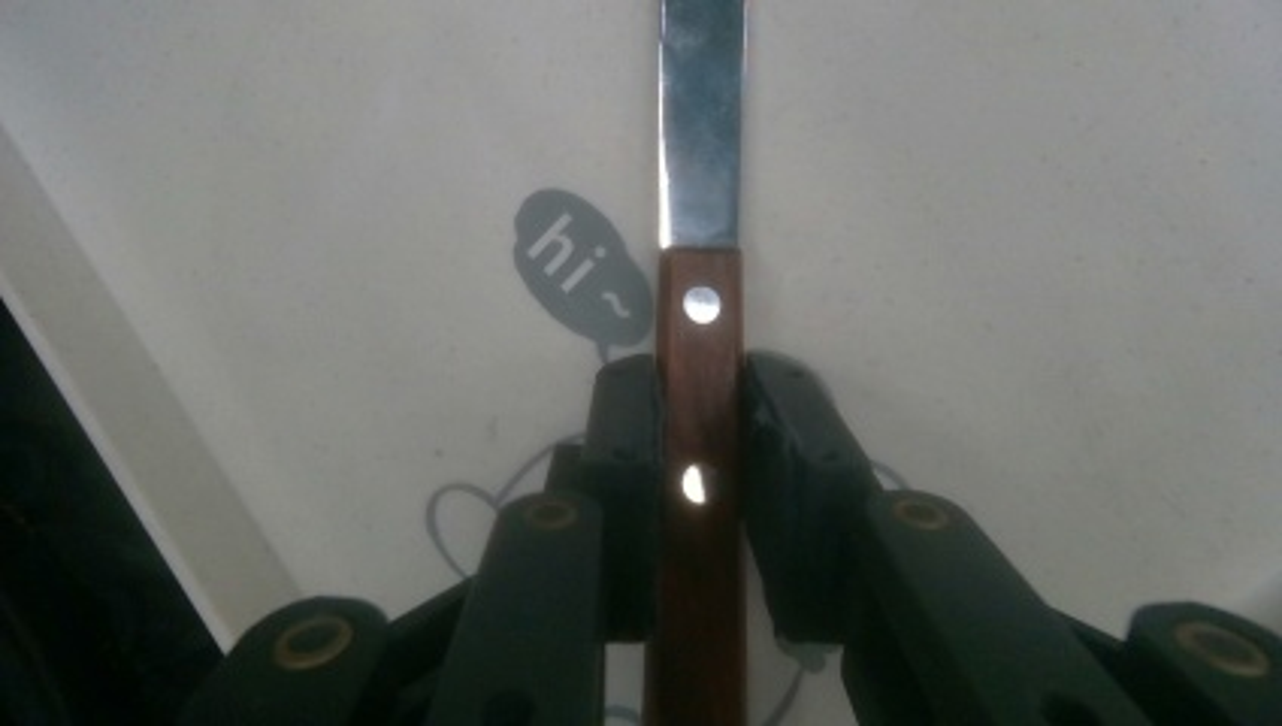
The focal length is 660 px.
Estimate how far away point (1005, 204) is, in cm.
11.1
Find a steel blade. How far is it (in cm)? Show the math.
Position in the image: (702, 107)
Edges: (660, 124), (739, 124)
Span in pixels = 739 - 660 = 79 px
Real span ~ 1.1 cm
Depth = focal length * real span / span in pixels = 660 * 1.1 / 79 = 9.2 cm
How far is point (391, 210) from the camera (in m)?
0.12
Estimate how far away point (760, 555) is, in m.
0.08
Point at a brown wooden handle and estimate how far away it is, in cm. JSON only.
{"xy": [699, 455], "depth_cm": 8.9}
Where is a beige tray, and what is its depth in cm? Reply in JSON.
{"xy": [984, 228], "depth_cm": 11.1}
